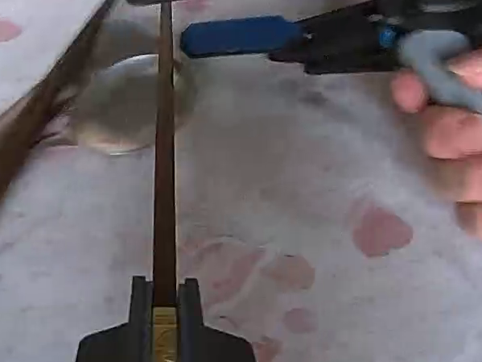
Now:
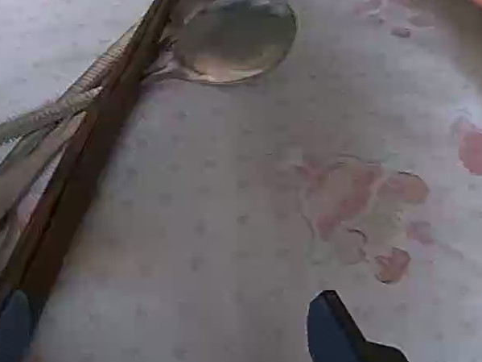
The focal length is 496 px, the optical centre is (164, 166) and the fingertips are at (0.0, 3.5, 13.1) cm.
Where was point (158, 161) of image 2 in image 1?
[34, 234]
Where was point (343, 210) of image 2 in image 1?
[216, 294]
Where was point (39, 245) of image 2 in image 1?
out of view
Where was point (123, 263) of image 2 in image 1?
out of view
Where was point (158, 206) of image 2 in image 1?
[28, 281]
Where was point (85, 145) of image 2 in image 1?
out of view
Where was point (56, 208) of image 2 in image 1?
out of view
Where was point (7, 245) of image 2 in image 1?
out of view
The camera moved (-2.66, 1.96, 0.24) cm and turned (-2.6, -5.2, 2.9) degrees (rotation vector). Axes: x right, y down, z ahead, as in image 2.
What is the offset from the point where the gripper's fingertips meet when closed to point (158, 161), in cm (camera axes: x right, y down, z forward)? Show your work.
Match in image 1: (34, 234)
Lens distortion: small
Without the rotation = (34, 234) rotated by (2.6, 5.2, -2.9) degrees = (85, 215)
Shift in x = 85 - 158 = -73 px
Pixels from centre = 85 - 164 = -79 px
Depth = (focal length · move right - pixels from centre · move ahead) / shift = (496 · (-2.66) - (-79) · 0.24) / (-73) = (-1319.36 - (-18.96)) / (-73) = -1300.4 / (-73) = 17.8 cm
Right of the camera = (x - centre x) · depth / focal length = (158 - 164) · 17.8 / 496 = -0.2 cm
Down from the camera = (y - centre y) · depth / focal length = (161 - 166) · 17.8 / 496 = -0.2 cm
Offset = (right, down, depth) - fingertips = (-0.2, -0.2, 17.8) - (0.0, 3.5, 13.1) = (-0.2, -3.7, 4.7) cm
Between the fingers? no
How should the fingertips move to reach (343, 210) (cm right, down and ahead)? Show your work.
Match in image 1: (216, 294)
Lens distortion: too large to triangulate
Estimated depth ≈ 15.9 cm
Right of the camera ≈ 6.1 cm
Down from the camera ≈ 1.5 cm
Offset = (right, down, depth) - fingertips = (6.1, 1.5, 15.9) - (0.0, 3.5, 13.1) = (6.1, -2.0, 2.8) cm
Between the fingers? no
